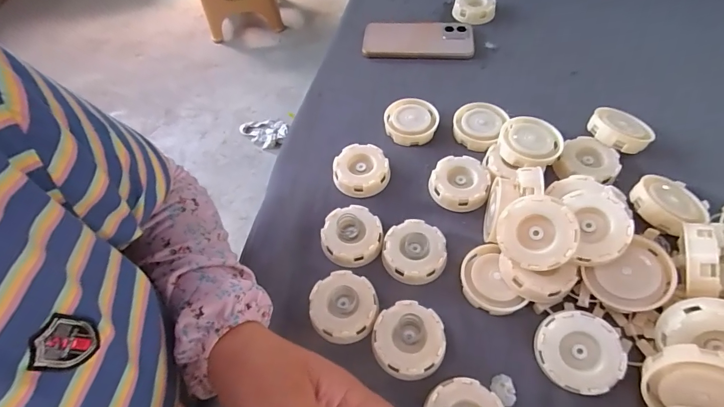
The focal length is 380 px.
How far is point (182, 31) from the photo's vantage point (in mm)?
1806

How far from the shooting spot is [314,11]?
5.947ft

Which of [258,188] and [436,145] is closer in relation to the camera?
[436,145]

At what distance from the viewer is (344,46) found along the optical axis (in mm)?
595

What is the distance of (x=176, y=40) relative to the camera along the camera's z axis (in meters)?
1.80

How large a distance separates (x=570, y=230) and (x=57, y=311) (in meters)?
0.36

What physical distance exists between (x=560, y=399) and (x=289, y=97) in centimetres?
139.9

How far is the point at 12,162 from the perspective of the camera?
20.7 cm

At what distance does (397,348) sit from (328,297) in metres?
0.08

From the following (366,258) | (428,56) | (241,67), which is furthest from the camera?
(241,67)

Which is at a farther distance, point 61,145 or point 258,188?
point 258,188

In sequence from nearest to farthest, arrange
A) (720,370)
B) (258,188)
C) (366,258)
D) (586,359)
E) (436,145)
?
1. (720,370)
2. (586,359)
3. (366,258)
4. (436,145)
5. (258,188)

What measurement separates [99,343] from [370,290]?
0.714 feet

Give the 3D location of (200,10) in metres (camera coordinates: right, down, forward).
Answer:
(-0.782, -0.936, 1.853)

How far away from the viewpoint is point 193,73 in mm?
1687

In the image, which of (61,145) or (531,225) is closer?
(61,145)

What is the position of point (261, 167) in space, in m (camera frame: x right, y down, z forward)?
(-0.358, -0.128, 1.361)

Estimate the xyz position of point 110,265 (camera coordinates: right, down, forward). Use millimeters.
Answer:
(-168, 42, 257)

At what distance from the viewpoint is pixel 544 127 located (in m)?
0.43

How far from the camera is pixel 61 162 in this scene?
0.23 metres

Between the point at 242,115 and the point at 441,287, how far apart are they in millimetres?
1369

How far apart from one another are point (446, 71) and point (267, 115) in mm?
1100

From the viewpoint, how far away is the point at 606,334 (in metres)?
0.32
